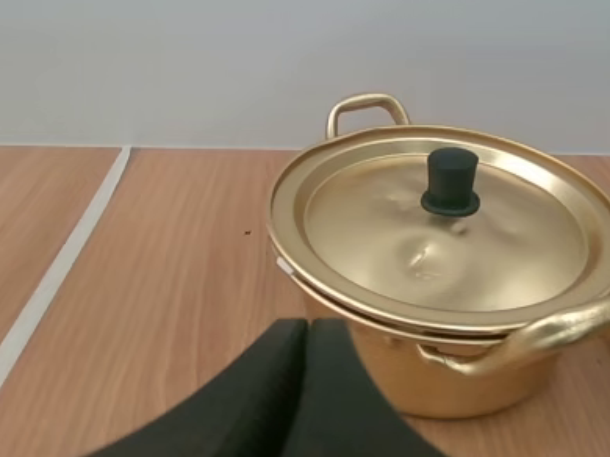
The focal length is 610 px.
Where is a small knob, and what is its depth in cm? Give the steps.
Position in the image: (452, 180)
Edge pixels: (449, 147), (449, 216)
Apparent size = 216 - 147 = 69 px
Real size ~ 3.2 cm
Distance = focal length * real size / apparent size = 610 * 3.2 / 69 = 28.3 cm
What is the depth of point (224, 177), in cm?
45.4
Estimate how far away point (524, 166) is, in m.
0.34
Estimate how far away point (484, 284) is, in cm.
24.7
